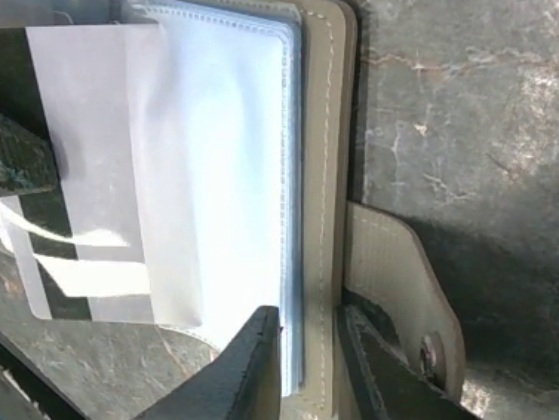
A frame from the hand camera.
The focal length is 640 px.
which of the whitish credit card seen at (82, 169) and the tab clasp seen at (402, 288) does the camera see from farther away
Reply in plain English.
The whitish credit card, I'd say.
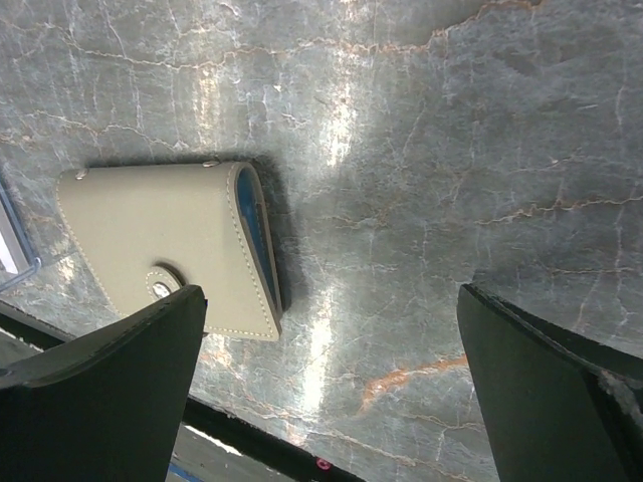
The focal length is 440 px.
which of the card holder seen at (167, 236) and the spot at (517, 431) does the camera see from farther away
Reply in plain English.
The card holder seen at (167, 236), I'd say.
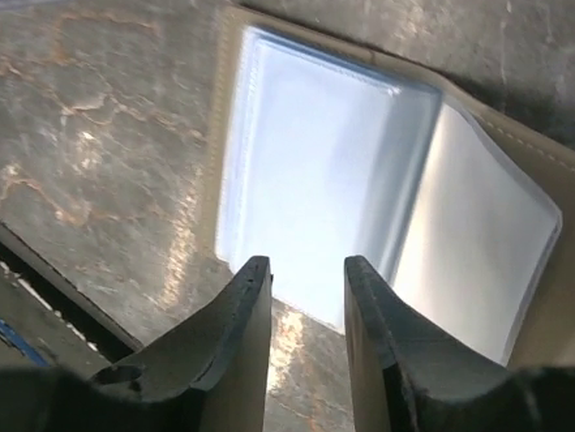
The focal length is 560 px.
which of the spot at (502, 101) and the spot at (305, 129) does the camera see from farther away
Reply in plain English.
The spot at (305, 129), I'd say.
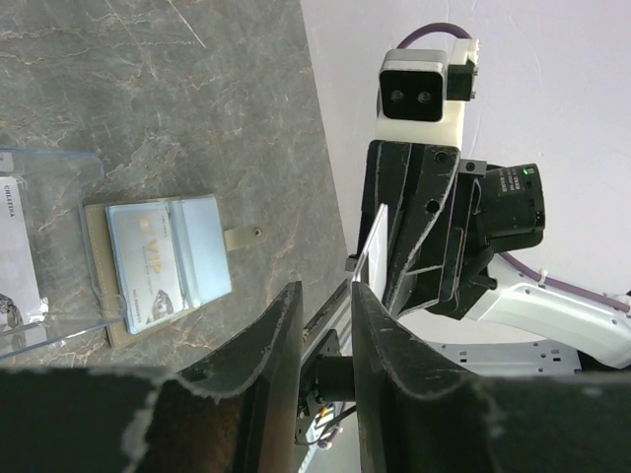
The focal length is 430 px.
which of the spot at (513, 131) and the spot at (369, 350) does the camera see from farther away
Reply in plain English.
The spot at (513, 131), I'd say.
